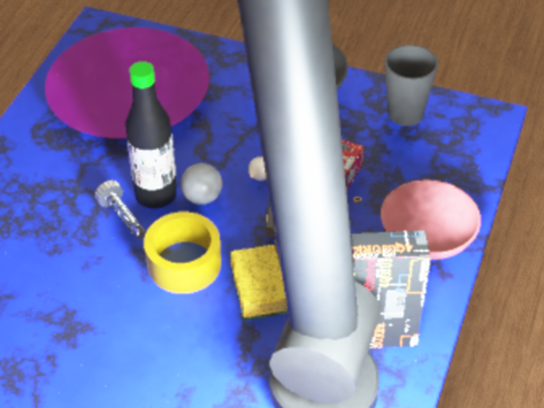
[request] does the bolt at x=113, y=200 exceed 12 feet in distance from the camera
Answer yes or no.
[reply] No
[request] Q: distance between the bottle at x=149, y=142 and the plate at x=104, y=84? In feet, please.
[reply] 1.0
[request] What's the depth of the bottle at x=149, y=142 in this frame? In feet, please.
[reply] 4.8
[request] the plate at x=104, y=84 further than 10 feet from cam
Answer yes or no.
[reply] No
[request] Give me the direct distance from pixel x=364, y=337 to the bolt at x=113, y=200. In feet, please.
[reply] 1.5
